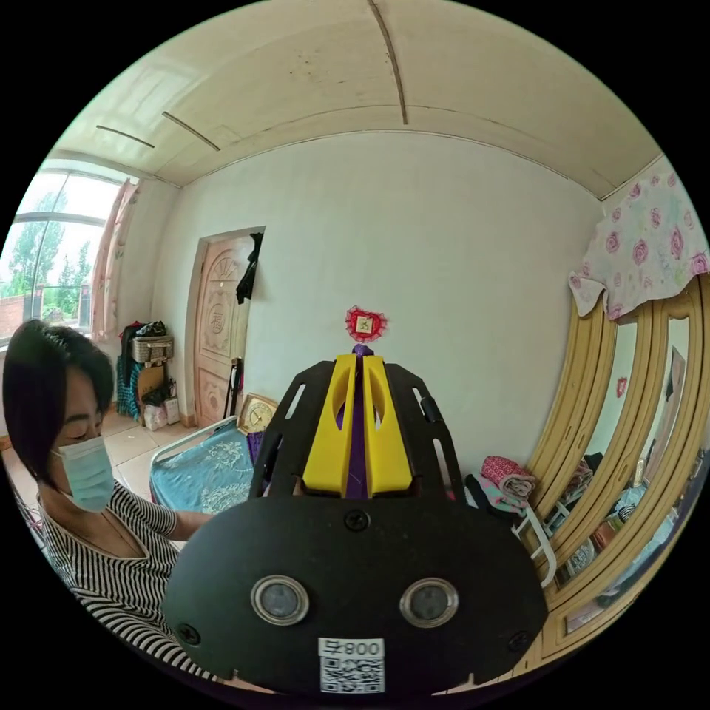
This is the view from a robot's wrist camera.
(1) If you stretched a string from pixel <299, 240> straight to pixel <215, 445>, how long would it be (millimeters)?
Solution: 2310
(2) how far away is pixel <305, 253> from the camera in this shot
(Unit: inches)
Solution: 75.0
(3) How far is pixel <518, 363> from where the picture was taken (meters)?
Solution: 1.465
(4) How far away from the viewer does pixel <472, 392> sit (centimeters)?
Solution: 159.5
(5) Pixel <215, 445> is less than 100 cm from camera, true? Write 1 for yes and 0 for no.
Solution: 0
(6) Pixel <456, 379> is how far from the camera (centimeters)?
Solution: 162.4
